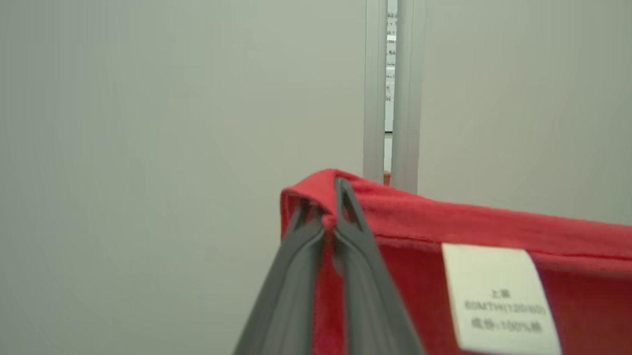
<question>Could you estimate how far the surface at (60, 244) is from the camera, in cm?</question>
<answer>39.9 cm</answer>
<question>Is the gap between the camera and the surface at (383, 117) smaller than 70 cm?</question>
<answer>Yes</answer>
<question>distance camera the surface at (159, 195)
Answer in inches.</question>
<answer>15.9 in</answer>
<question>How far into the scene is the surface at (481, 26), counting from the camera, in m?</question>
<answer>0.408 m</answer>
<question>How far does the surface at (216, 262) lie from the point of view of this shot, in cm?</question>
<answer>41.1 cm</answer>
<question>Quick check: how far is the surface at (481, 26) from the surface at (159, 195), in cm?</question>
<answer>52.0 cm</answer>
